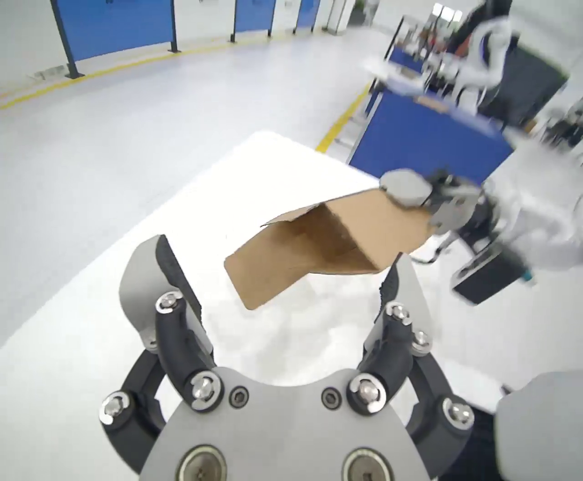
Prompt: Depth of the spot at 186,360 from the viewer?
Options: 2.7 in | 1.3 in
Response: 2.7 in

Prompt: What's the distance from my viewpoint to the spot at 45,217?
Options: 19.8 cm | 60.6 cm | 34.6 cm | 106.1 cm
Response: 106.1 cm

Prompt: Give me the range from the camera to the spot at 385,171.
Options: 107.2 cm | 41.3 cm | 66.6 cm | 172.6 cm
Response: 107.2 cm

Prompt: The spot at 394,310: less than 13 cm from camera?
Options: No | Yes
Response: Yes

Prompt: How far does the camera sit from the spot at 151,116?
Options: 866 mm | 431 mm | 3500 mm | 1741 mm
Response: 1741 mm

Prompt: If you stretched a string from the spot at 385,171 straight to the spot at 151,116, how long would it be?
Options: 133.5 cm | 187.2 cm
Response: 187.2 cm

